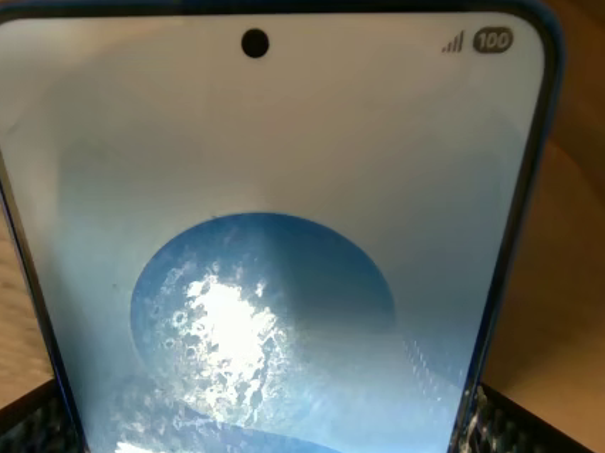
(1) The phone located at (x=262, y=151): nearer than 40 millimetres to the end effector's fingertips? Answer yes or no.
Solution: no
